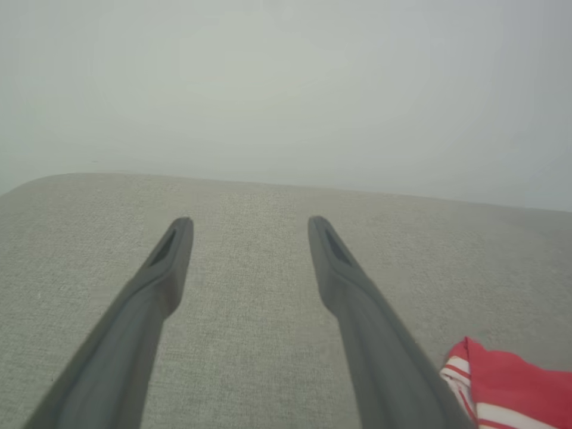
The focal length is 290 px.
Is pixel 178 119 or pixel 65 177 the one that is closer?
pixel 65 177

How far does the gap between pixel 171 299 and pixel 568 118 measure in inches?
32.73

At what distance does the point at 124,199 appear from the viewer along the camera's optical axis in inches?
14.72

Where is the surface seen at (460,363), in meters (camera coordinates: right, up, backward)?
(0.127, -0.109, -0.222)

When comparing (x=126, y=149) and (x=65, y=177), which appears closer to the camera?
(x=65, y=177)

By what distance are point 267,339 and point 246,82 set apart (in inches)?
18.90

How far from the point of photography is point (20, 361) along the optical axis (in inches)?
7.29

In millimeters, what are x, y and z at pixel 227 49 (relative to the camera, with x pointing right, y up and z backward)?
(-107, 304, -515)

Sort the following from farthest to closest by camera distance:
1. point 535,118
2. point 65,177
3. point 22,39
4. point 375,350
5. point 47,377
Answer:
point 535,118
point 22,39
point 65,177
point 47,377
point 375,350

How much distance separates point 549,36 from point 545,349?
0.578 metres

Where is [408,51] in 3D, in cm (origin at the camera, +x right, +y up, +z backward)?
(22.1, 29.6, -52.9)

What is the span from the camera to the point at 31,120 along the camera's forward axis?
0.576 metres

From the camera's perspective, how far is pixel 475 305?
27.6 centimetres

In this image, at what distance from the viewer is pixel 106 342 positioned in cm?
5.8

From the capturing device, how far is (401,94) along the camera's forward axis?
0.570 metres

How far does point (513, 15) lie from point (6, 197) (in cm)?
87.0

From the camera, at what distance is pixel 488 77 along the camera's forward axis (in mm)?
559

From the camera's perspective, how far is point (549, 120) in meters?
0.606

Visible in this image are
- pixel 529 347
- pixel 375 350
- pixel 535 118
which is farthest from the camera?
pixel 535 118

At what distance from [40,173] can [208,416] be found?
753mm

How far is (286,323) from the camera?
0.780ft

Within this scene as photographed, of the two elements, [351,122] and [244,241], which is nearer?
[244,241]

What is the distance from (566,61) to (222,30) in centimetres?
64.2
